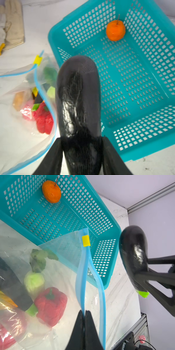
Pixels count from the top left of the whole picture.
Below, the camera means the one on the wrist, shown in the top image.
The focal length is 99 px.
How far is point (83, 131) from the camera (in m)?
0.075
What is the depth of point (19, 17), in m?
0.462
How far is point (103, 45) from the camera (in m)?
0.347
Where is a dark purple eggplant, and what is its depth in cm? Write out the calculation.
Pixel: (77, 94)
Edge pixels: (57, 117), (100, 115)
Span in pixels = √((100 − 57)² + (117 − 115)²) = 43 px
Real span ≈ 3.5 cm
Distance = focal length × real span ÷ span in pixels = 99 × 3.5 ÷ 43 = 8.1 cm
